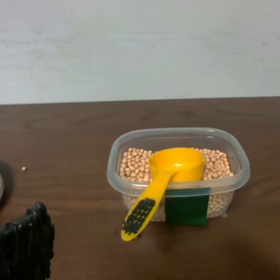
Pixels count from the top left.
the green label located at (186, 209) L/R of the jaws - Right.
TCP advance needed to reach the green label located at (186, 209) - 5.9 inches.
